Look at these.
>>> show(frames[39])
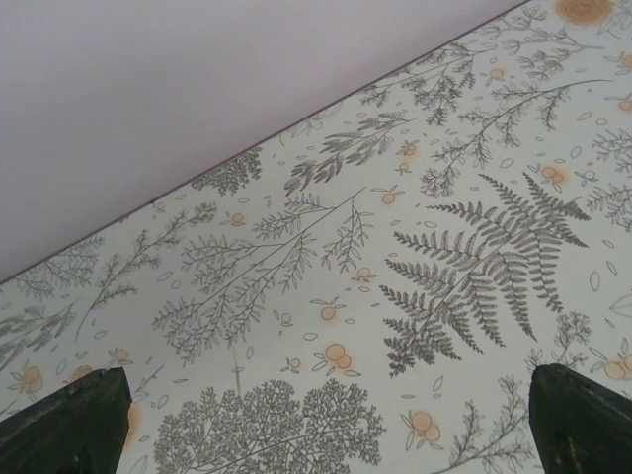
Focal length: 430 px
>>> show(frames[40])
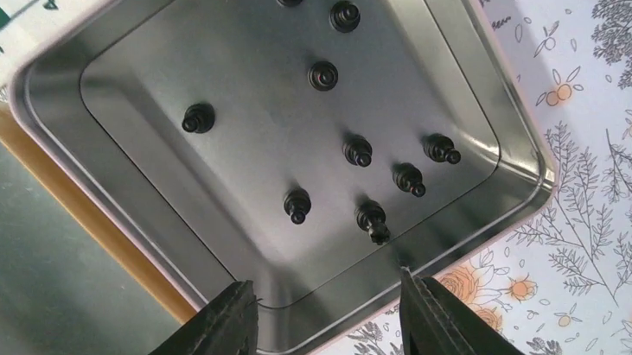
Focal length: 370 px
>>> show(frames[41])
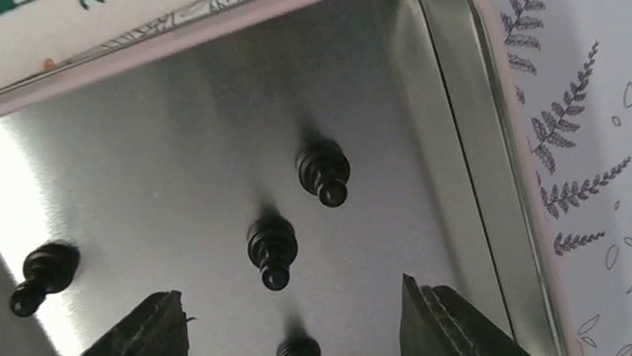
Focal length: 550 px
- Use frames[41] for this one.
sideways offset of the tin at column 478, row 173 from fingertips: 2.1 in to the right
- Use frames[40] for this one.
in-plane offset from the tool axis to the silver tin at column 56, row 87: 5.4 in to the left and 1.2 in up
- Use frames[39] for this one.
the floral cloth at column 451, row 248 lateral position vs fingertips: 3.1 in to the right
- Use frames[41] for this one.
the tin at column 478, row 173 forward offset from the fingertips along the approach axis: 3.1 in
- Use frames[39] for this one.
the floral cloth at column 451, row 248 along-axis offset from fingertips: 6.6 in
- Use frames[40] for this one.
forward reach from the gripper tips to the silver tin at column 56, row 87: 4.1 in
